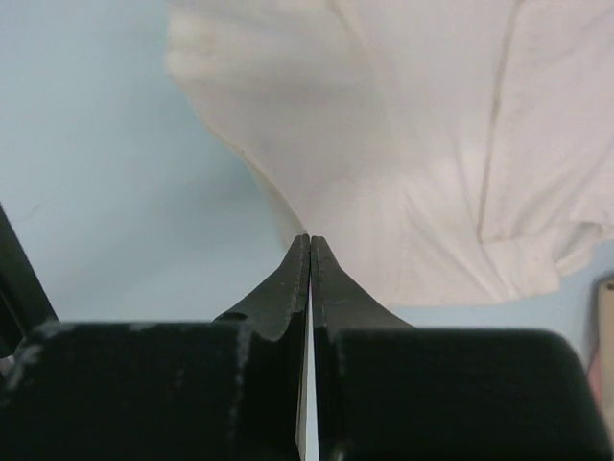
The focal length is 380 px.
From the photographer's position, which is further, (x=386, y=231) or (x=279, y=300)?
(x=386, y=231)

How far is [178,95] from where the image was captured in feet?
0.70

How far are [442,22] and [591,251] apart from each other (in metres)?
0.26

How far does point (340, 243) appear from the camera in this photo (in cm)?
27.4

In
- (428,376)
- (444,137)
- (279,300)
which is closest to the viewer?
(428,376)

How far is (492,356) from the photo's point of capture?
0.04 meters

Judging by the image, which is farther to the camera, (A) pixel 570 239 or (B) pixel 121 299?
(A) pixel 570 239

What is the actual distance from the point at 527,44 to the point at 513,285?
20.1cm

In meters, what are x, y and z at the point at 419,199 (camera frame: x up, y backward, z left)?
(0.025, -0.283, -0.082)

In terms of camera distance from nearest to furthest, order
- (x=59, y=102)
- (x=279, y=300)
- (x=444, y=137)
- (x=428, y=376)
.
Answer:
(x=428, y=376) < (x=279, y=300) < (x=59, y=102) < (x=444, y=137)

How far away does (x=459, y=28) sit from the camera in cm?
24.9

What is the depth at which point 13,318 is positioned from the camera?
0.23 m

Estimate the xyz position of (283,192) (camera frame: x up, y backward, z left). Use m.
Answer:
(0.027, -0.250, 0.019)

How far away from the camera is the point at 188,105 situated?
215 mm

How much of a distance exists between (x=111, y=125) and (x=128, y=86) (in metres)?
0.02

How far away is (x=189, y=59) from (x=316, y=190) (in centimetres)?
11.0

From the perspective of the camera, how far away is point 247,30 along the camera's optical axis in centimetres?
21.3

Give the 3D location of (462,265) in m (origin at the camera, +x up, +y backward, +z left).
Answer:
(-0.028, -0.317, -0.128)

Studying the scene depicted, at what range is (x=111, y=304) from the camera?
0.788ft

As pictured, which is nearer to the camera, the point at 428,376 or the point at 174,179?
the point at 428,376

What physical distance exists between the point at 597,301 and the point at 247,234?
0.37 meters

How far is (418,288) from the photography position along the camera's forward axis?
0.31 m

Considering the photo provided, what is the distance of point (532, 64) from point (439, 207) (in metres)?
0.12
